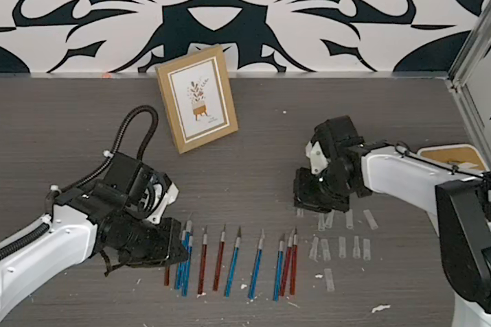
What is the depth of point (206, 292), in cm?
90.8
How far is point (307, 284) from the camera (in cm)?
91.9
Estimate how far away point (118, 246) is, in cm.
73.3
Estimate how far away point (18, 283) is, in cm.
50.6
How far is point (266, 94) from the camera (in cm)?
124.4
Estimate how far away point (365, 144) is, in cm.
78.0
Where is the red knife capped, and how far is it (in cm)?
(216, 276), 92.2 cm
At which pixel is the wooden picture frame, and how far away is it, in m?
(196, 92), 1.062 m
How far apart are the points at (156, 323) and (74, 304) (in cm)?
14.7
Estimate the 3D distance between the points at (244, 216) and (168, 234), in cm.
26.9
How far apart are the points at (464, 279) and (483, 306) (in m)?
0.03
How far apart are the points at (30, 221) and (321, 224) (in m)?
0.59
